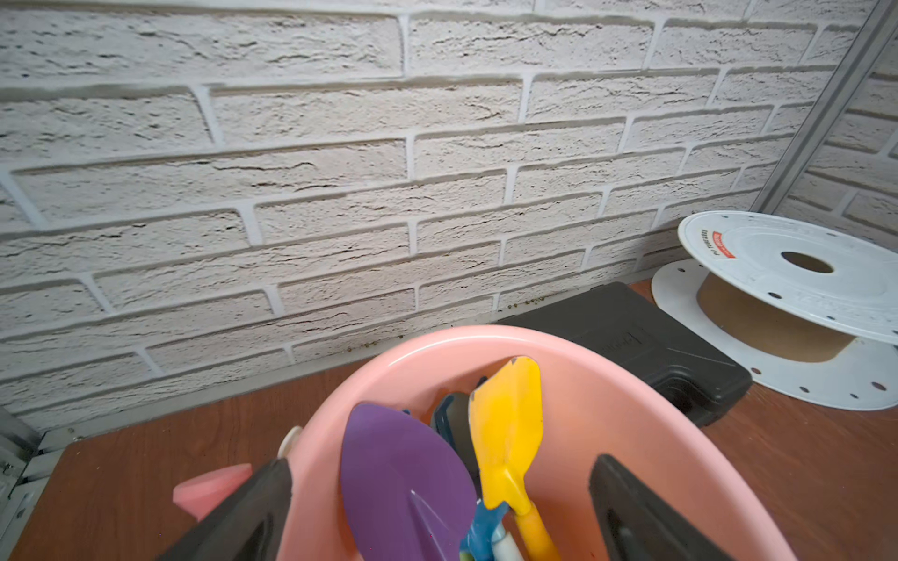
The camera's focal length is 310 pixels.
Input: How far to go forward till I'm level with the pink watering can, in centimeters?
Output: Approximately 7 centimeters.
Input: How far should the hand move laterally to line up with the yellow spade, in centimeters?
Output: 4 centimeters right.
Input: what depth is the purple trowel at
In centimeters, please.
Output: Approximately 17 centimeters.
